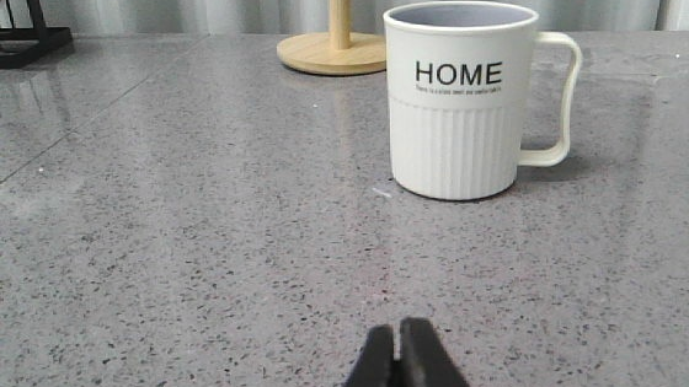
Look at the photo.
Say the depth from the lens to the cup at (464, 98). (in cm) 31.4 cm.
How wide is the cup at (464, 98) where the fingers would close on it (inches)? 4.1 in.
